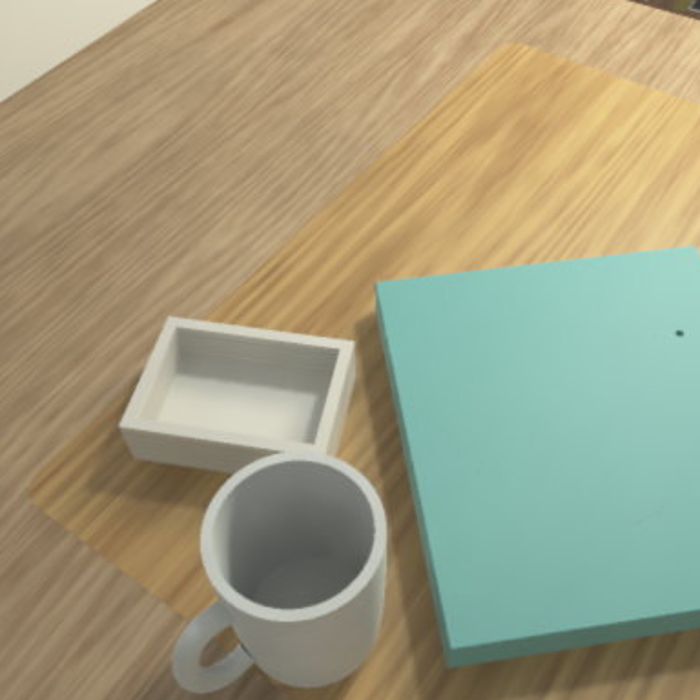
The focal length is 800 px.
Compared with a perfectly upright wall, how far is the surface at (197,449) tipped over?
0 degrees
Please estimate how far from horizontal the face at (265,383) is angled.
0 degrees
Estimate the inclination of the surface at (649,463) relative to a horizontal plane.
0 degrees
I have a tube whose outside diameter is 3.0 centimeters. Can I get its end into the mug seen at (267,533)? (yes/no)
yes
